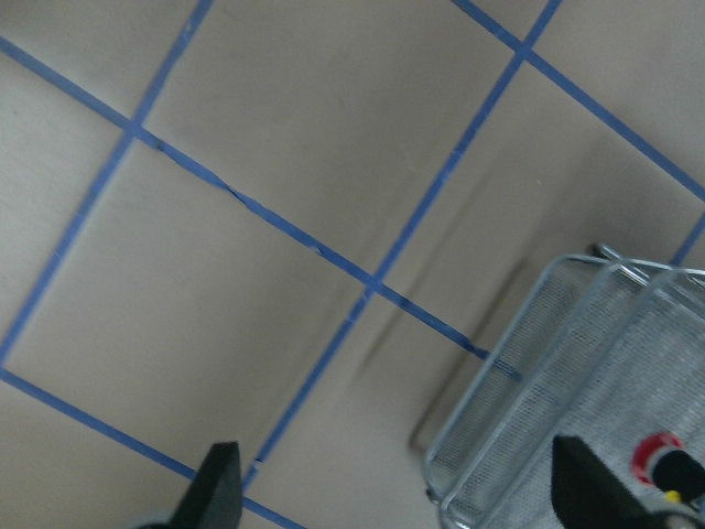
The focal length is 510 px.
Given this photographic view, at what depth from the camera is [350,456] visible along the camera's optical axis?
483mm

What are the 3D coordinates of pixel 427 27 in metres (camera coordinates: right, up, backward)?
(0.058, 0.196, -0.426)

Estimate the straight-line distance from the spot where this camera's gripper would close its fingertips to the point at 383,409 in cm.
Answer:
32.9

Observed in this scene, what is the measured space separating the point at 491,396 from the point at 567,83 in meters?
0.290

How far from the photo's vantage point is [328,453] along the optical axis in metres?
0.480

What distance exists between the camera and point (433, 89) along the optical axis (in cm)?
43.5

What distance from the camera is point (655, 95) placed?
17.82 inches

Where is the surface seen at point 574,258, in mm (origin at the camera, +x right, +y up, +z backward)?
(196, 2, -462)

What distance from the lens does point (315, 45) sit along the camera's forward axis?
0.419 meters

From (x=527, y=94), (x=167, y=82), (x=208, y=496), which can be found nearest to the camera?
(x=208, y=496)

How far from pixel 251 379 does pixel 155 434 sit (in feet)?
0.330

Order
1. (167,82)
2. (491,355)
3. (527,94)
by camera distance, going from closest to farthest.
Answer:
(167,82) < (527,94) < (491,355)

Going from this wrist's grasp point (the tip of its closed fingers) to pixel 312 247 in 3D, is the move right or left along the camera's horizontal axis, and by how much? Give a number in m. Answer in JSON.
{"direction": "left", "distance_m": 0.052}

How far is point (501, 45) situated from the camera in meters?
0.434

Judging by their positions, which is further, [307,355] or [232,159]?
[307,355]

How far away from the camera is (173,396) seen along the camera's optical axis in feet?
1.500

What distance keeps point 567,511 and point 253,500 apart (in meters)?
0.412

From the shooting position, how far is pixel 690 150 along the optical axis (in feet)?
1.522

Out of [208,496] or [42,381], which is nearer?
[208,496]

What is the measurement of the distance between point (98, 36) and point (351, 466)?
43.2 cm

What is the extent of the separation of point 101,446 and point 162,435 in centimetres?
5.4

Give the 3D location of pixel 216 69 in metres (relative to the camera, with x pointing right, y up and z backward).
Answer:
(-0.116, 0.156, -0.416)

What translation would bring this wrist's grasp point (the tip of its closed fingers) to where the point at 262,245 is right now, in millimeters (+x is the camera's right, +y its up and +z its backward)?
(-94, 74, -283)

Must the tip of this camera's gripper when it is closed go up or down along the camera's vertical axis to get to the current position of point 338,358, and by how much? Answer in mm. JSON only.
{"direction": "down", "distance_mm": 29}

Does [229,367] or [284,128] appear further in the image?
[229,367]

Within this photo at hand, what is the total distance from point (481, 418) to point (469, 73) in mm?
313

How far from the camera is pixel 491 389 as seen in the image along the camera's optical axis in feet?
1.568
